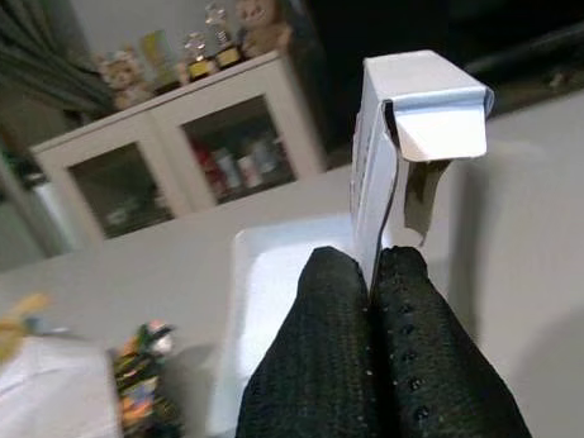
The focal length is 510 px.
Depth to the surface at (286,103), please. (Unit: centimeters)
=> 112.9
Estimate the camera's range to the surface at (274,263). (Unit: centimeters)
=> 33.1
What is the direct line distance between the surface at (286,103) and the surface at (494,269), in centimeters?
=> 85.6
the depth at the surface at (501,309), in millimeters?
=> 295
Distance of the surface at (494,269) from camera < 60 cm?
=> yes
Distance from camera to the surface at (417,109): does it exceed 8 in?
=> no
